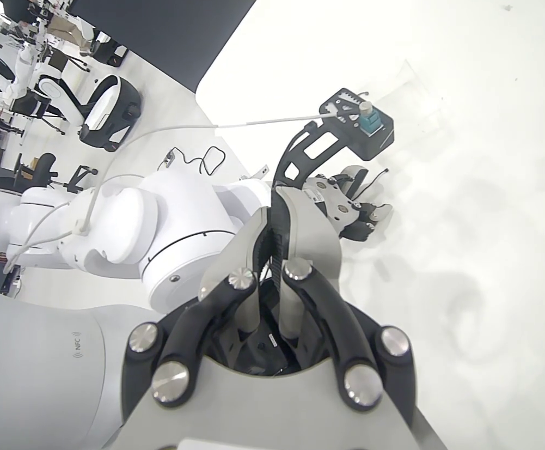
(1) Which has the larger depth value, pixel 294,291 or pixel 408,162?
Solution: Pixel 408,162.
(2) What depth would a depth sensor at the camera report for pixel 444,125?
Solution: 31.3 cm.
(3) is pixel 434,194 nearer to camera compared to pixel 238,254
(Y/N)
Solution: N.
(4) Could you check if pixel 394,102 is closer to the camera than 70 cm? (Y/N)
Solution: Y.
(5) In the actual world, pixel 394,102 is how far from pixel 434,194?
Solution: 14.3 cm.
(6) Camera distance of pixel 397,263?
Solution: 32.0 cm.
